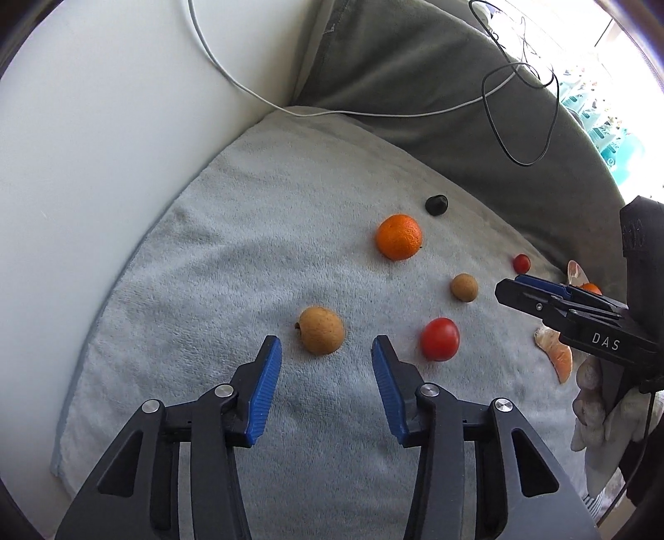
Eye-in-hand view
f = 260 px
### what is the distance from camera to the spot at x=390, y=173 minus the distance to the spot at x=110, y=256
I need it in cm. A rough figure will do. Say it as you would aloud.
Thirteen centimetres

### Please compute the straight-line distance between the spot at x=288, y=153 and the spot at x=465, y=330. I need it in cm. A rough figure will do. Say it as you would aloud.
Twenty-three centimetres

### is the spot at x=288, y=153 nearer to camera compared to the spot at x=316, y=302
No

